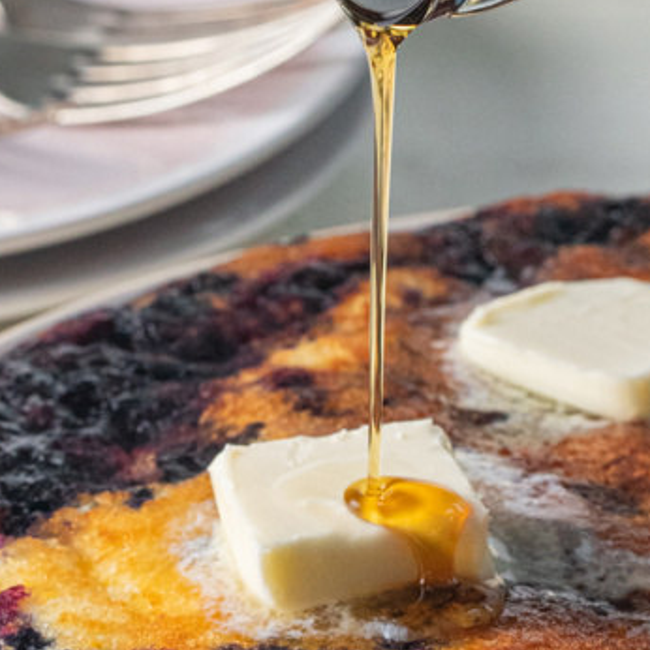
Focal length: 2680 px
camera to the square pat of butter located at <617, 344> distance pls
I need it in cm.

about 37.5 centimeters

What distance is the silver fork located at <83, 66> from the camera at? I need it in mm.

about 522 millimeters

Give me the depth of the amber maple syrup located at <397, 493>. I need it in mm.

about 331 millimeters

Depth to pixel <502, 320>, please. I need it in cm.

about 38.4 centimeters

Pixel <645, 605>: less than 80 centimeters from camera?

yes

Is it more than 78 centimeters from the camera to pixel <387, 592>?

no

